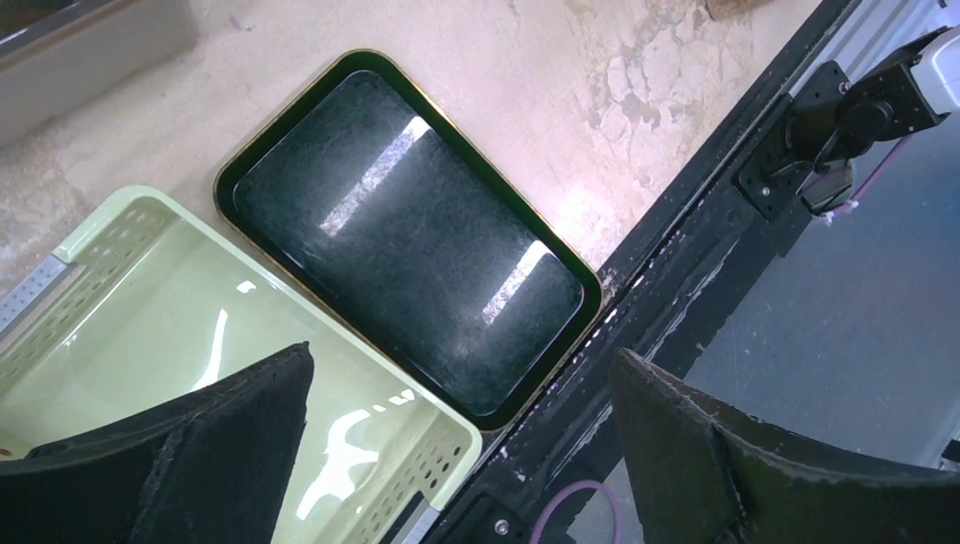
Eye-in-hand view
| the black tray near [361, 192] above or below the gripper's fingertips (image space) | above |
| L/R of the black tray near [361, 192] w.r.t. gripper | left |
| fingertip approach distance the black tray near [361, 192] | 24.5 centimetres |
